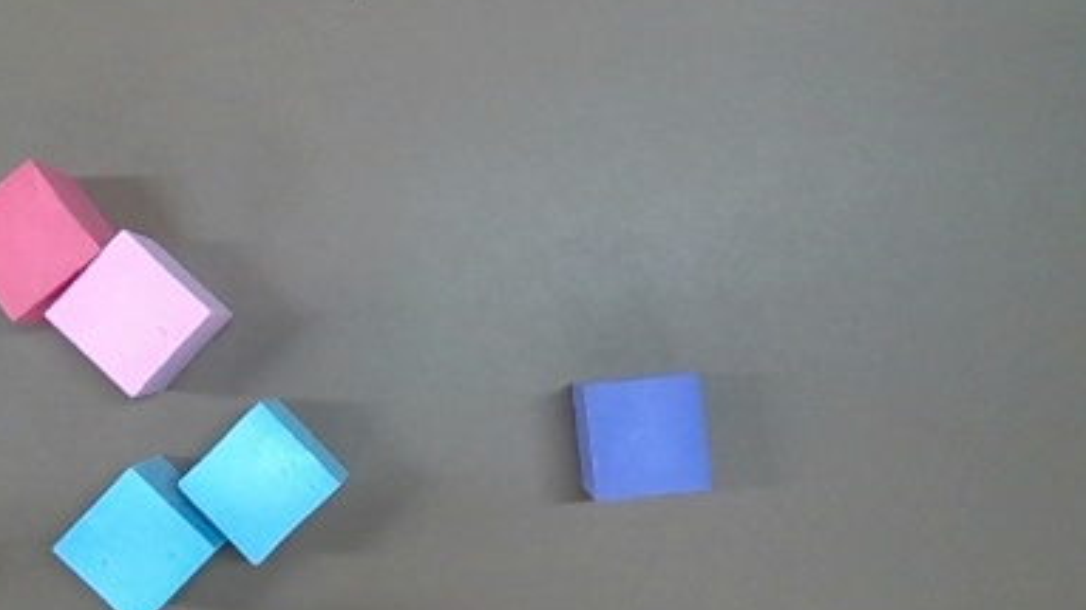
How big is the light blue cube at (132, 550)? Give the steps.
Actual size ≈ 6.6 cm
Endpoints: (94, 589), (186, 497)
Apparent size = √((186 - 94)² + (589 - 497)²) = 130 px
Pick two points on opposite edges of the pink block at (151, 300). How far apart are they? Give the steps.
Actual size ≈ 6.5 cm
Endpoints: (95, 361), (182, 267)
Apparent size = √((182 - 95)² + (361 - 267)²) = 128 px
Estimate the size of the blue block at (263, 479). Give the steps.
Actual size ≈ 6.7 cm
Endpoints: (216, 526), (311, 432)
Apparent size = √((311 - 216)² + (526 - 432)²) = 134 px
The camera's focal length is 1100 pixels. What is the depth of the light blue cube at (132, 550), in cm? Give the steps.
Depth = focal length × actual size / apparent size = 1100 × 6.6 / 130 = 55.8 cm
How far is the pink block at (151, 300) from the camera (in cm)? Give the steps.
Depth = focal length × actual size / apparent size = 1100 × 6.5 / 128 = 55.9 cm
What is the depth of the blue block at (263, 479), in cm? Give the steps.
Depth = focal length × actual size / apparent size = 1100 × 6.7 / 134 = 55.0 cm
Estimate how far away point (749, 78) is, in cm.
60.9
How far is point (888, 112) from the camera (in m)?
0.61
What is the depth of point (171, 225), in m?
0.61
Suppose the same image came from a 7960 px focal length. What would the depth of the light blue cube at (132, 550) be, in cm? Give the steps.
Depth = focal length × actual size / apparent size = 7960 × 6.6 / 130 = 404.1 cm
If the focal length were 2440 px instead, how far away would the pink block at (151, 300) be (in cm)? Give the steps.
Depth = focal length × actual size / apparent size = 2440 × 6.5 / 128 = 123.9 cm
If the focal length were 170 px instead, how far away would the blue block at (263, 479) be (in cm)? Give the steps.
Depth = focal length × actual size / apparent size = 170 × 6.7 / 134 = 8.5 cm
